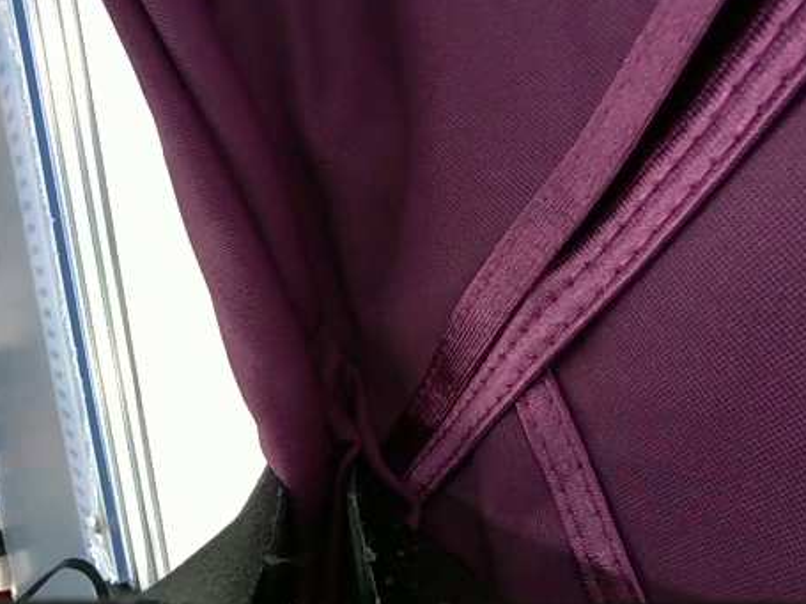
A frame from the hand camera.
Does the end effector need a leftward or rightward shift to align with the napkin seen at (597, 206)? right
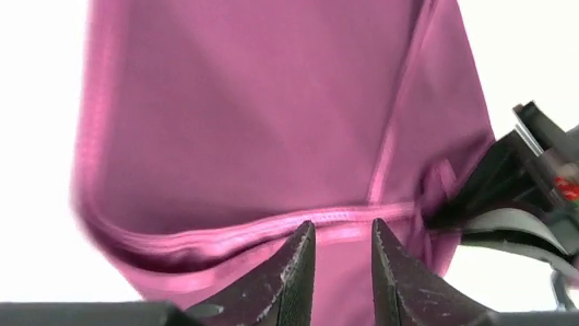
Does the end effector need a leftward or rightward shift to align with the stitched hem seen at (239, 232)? left
